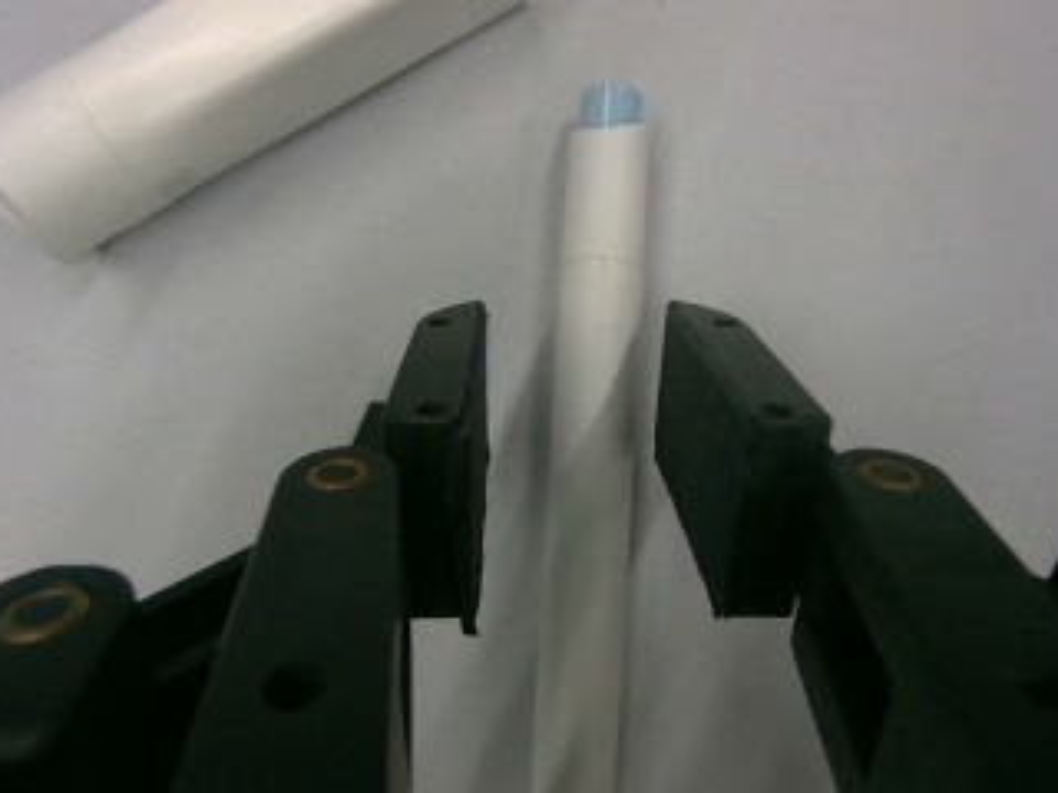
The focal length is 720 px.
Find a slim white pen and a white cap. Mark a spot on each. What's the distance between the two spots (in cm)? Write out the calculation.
Slim white pen: pixel (593, 447), depth ≈ 10.7 cm
White cap: pixel (186, 100), depth ≈ 10.6 cm
Difference across the image ≈ 8.0 cm
Depth difference = 10.7 - 10.6 = 0.1 cm
Distance = √(difference across the image² + depth difference²) = √(8.0² + 0.1²) = 8.0 cm
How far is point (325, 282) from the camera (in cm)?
12.3
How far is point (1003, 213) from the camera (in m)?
0.117
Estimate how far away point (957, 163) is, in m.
0.119
